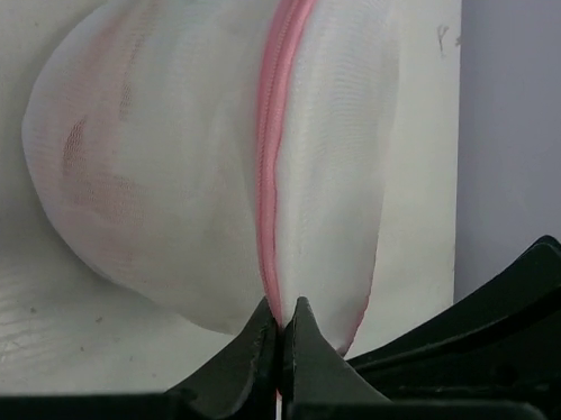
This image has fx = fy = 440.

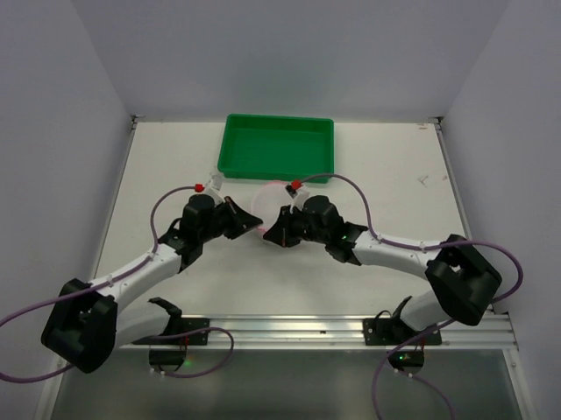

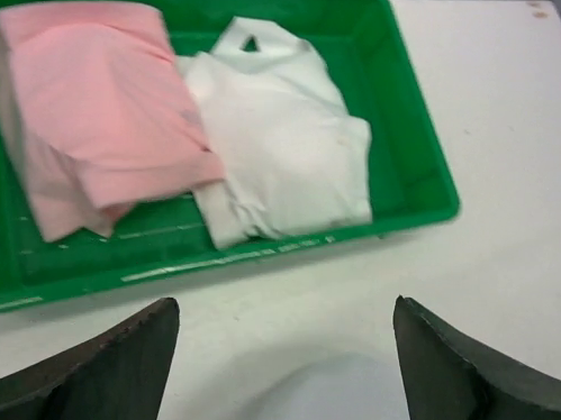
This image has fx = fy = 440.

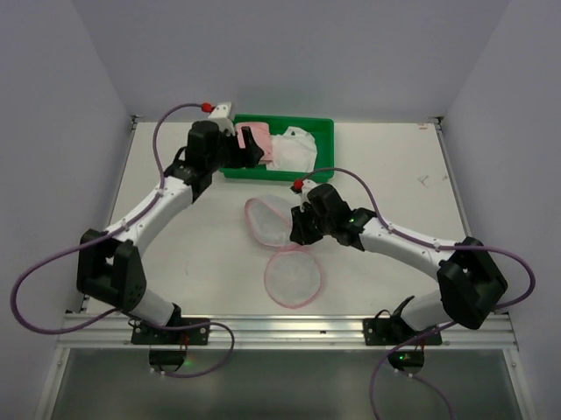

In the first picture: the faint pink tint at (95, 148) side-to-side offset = Left 7 centimeters
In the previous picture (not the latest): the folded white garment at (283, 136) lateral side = Left
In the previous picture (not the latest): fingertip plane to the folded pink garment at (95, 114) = 17 centimeters
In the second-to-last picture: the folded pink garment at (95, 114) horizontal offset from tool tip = Left 14 centimeters
